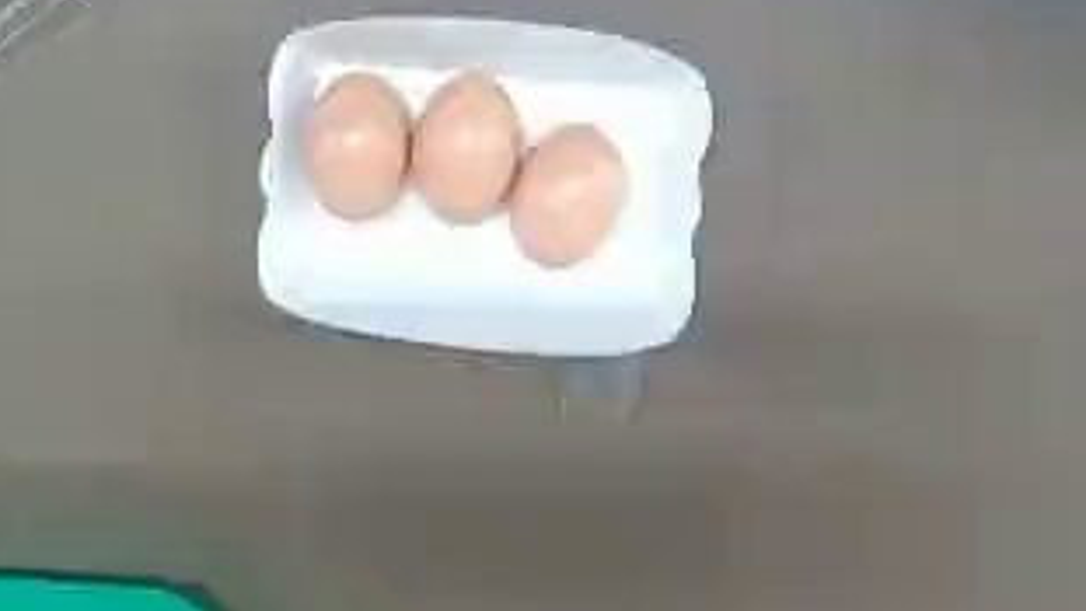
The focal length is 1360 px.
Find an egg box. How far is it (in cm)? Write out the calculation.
Pixel: (399, 274)
Edge pixels: (262, 161), (699, 207)
Span in pixels = √((699 - 262)² + (207 - 161)²) = 439 px
Actual span ≈ 17.7 cm
Depth = focal length · actual span / span in pixels = 1360 · 17.7 / 439 = 54.8 cm
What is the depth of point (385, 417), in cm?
57.4
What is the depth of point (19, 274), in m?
0.569
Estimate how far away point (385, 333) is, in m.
0.550
